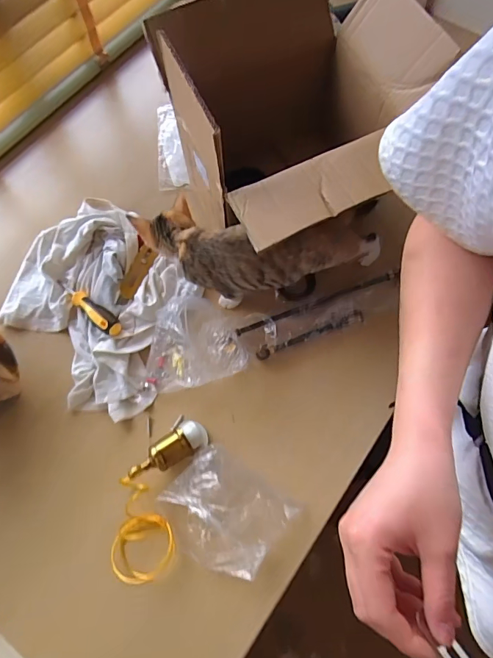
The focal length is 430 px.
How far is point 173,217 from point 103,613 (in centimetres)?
56.2

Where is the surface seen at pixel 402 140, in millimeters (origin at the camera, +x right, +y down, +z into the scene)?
(125, -150, 342)

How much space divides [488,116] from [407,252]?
6.60 inches

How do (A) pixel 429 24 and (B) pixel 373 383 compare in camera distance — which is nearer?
(A) pixel 429 24

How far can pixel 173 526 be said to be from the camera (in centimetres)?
61.0

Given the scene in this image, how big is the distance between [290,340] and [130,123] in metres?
0.662

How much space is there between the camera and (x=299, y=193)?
56.7cm

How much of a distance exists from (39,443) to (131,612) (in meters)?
0.277

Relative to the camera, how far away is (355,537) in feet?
0.999

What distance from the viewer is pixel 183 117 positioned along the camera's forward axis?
619 millimetres

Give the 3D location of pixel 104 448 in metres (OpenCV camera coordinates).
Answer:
(-0.221, 0.186, 0.673)

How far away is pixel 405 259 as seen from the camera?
414 millimetres

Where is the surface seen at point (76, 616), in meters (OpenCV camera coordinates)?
(-0.227, 0.383, 0.576)

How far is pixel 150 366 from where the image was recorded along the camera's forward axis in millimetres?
699

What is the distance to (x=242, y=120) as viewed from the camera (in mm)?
746

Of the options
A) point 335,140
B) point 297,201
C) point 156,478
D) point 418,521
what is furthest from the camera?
point 335,140

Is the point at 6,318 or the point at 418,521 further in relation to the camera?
the point at 6,318

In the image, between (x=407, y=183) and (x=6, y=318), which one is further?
(x=6, y=318)

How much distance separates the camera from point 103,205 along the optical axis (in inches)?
32.15

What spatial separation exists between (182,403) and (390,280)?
0.406 meters

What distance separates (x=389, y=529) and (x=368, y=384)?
1.527ft

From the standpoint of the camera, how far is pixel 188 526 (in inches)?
24.06

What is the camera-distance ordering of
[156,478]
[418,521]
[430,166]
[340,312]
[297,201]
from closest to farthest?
[418,521] → [430,166] → [297,201] → [156,478] → [340,312]
